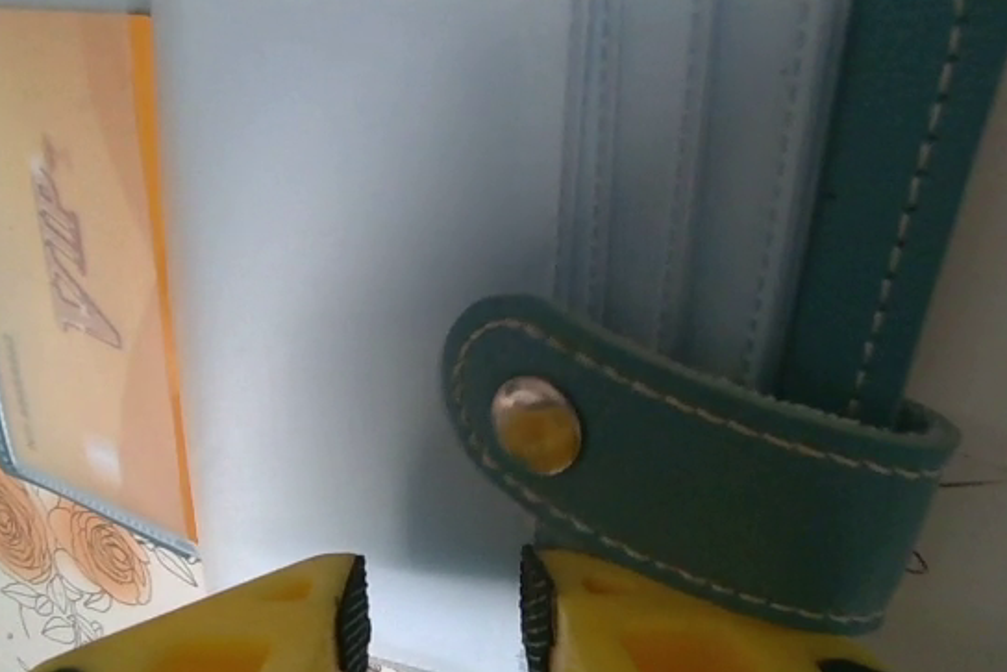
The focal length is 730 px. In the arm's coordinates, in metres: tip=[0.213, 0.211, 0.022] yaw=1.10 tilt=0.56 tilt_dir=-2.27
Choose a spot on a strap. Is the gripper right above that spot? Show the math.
Strap: pixel (770, 508)
Going straight down, the gripper lands at: (449, 580)
Gap right in the picture: about 0.036 m
Gap up in the picture: about 0.026 m
Picture right, in the arm's axes = (cos(yaw), sin(yaw)) = (cos(1.10), sin(1.10)) = (0.454, 0.891)
Picture up, in the arm's axes = (-sin(yaw), cos(yaw)) = (-0.891, 0.454)
Move = gap right * picture right + gap up * picture up = 0.036 * (0.454, 0.891) + 0.026 * (-0.891, 0.454) = (-0.007, 0.044) m
Goal = tip + move = (0.213, 0.211) + (-0.007, 0.044) = (0.206, 0.255) m
Length of the move = sqrt((-0.007)^2 + 0.044^2) = 0.045 m
Lined up (within 0.02 m)? 0.045 >= 0.02, so no
